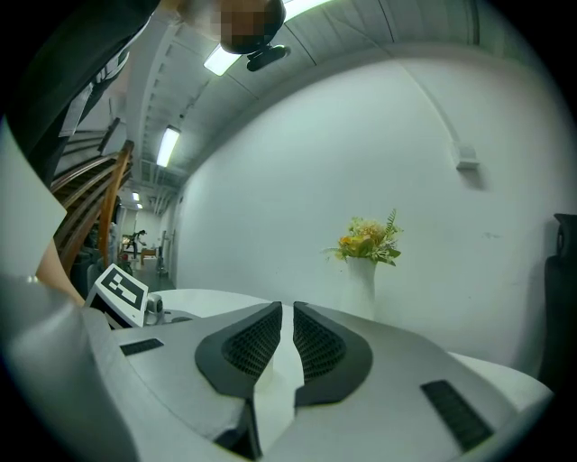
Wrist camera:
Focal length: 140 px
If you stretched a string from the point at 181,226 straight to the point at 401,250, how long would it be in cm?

Approximately 278.0 centimeters

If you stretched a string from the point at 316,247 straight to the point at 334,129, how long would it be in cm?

Approximately 56.9 centimeters

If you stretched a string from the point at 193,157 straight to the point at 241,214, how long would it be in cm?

Approximately 246.8 centimeters

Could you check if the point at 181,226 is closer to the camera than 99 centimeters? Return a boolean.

False

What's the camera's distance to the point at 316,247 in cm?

Approximately 52.3 centimeters

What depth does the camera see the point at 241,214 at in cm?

Approximately 88.5 centimeters

